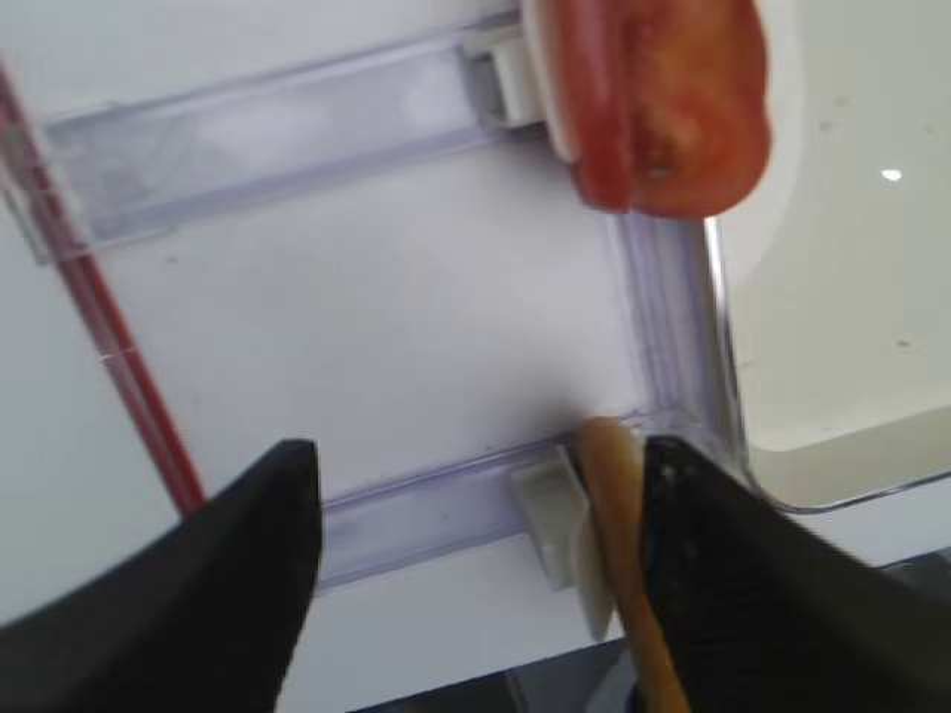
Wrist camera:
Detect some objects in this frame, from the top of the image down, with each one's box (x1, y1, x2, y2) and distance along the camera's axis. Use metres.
- white plastic tray: [721, 0, 951, 508]; 0.253 m
- clear plastic container: [0, 15, 733, 588]; 0.225 m
- red stick: [0, 65, 207, 515]; 0.216 m

